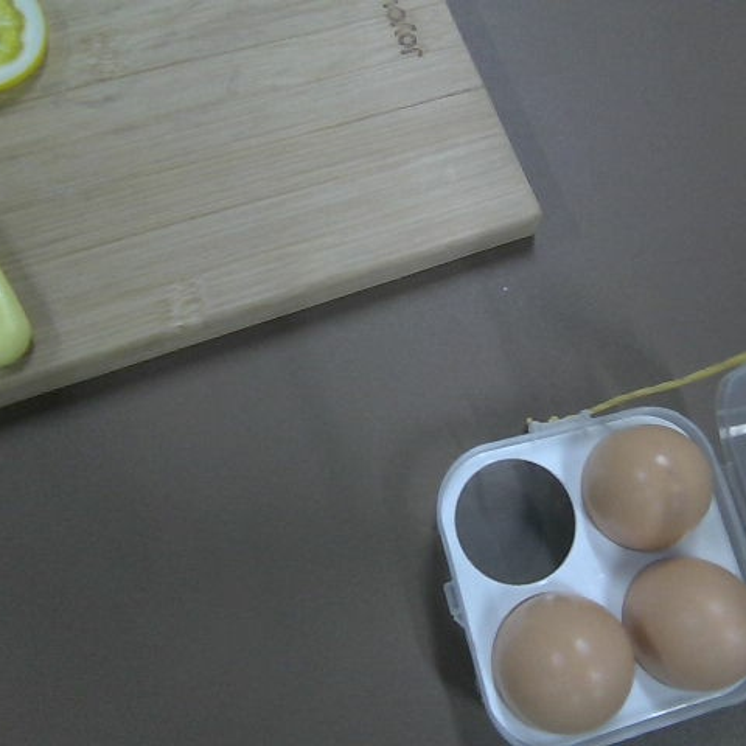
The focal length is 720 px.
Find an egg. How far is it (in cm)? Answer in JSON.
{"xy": [563, 664], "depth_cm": 21.0}
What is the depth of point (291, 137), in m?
0.29
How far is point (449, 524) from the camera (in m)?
0.24
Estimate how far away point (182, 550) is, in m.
0.26
